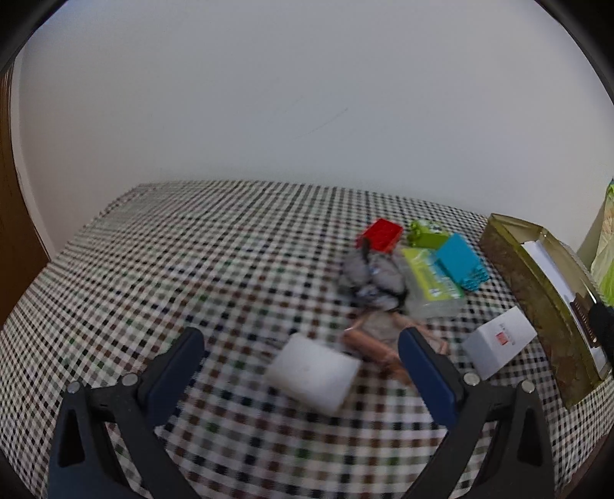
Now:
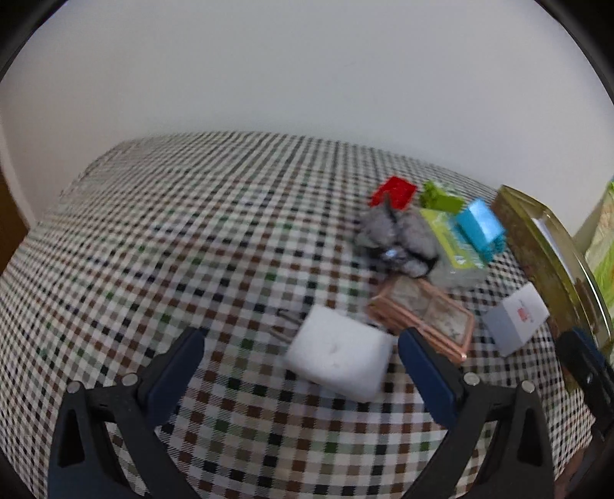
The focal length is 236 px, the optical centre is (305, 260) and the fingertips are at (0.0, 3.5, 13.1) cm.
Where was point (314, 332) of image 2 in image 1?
[293, 356]
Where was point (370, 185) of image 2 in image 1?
[360, 228]
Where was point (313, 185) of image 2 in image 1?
[307, 231]
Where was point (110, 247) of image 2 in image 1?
[130, 281]
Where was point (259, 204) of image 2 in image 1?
[258, 250]
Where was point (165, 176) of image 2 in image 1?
[179, 222]
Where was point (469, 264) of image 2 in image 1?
[445, 295]
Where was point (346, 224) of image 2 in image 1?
[332, 267]
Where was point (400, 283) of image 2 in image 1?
[373, 316]
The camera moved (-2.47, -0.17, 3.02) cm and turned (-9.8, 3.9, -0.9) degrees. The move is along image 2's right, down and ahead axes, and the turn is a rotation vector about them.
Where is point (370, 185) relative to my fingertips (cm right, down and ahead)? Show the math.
Match in image 1: (360, 228)
Lens distortion: too large to triangulate
Depth ≈ 26.0 cm
Right of the camera ≈ 7.7 cm
Down from the camera ≈ -8.8 cm
Offset = (right, down, depth) − fingertips = (7.7, -8.8, 26.0) − (0.0, 3.5, 13.1) = (7.7, -12.3, 12.9) cm
Would the fingertips close on that exact spot? no
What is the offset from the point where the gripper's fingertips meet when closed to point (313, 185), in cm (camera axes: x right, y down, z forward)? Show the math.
Match in image 1: (307, 231)
Lens distortion: small
Without the rotation = (307, 231) rotated by (9.8, -3.9, 0.9) degrees = (291, 189)
Disparity in x = 291 − 313 = -22 px
Pixels from centre = 291 − 305 = -14 px
Depth = (focal length × move right − pixels from centre × move ahead) / disparity = (236 × (-2.47) − (-14) × 3.02) / (-22) = (-582.92 − (-42.28)) / (-22) = -540.64 / (-22) = 24.6 cm
Right of the camera ≈ 0.9 cm
Down from the camera ≈ -8.1 cm
Offset = (right, down, depth) − fingertips = (0.9, -8.1, 24.6) − (0.0, 3.5, 13.1) = (0.9, -11.6, 11.5) cm
Would the fingertips close on that exact spot? no
